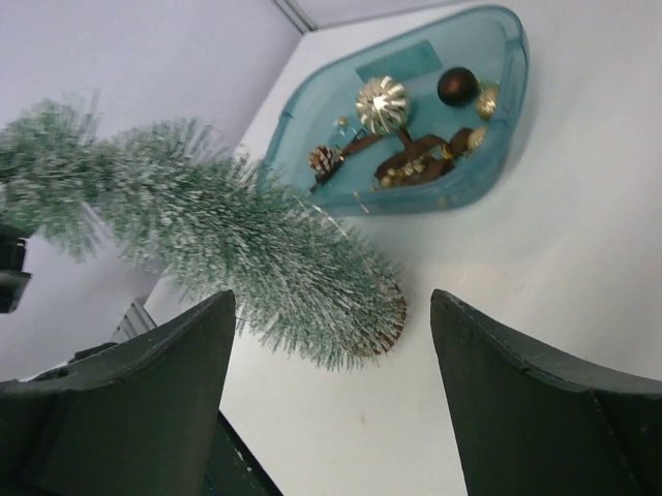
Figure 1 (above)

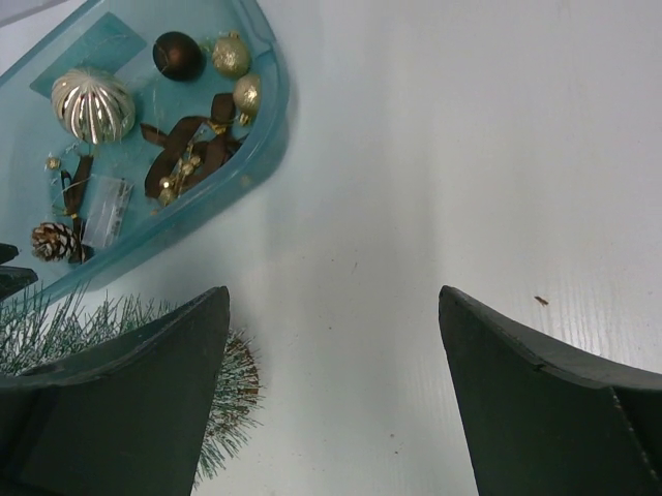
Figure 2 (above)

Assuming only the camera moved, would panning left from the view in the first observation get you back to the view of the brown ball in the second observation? no
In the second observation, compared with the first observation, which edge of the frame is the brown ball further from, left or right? right
